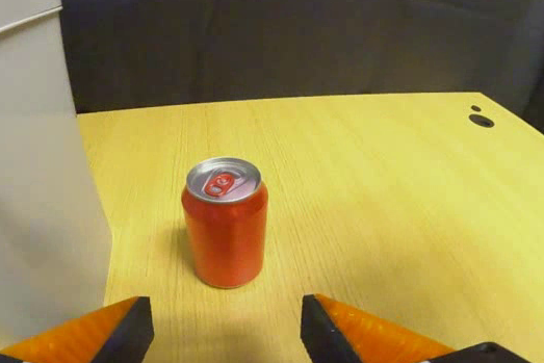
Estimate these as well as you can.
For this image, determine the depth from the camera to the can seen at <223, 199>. about 8.9 inches
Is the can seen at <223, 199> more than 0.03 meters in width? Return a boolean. true
